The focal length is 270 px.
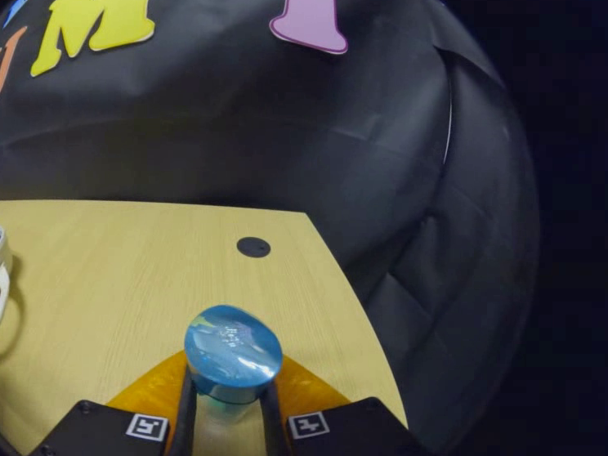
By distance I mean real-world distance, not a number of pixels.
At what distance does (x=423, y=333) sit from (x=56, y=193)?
1.145m

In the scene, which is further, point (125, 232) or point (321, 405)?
point (125, 232)

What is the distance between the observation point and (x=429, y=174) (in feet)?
2.124

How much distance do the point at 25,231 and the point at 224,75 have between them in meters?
0.483

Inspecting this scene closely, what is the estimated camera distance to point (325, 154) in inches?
20.26

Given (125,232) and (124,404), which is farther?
(125,232)

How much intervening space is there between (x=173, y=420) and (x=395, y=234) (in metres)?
0.747

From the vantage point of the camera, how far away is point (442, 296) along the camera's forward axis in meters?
0.692

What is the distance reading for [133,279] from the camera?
26.7 cm

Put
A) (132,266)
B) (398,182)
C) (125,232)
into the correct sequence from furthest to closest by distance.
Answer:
(398,182) → (125,232) → (132,266)

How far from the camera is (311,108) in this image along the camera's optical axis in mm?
445

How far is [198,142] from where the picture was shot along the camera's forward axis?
418 mm

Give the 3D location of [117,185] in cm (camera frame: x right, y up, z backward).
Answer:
(-37.0, 10.5, -41.3)

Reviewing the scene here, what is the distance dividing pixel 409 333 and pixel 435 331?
0.110 meters

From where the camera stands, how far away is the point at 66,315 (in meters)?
0.178

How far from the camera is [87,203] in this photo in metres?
0.381

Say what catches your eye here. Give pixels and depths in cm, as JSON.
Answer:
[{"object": "blue cap", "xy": [232, 352], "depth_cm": 8.2}]

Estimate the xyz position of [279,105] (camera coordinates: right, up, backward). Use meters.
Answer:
(-0.031, 0.252, -0.422)
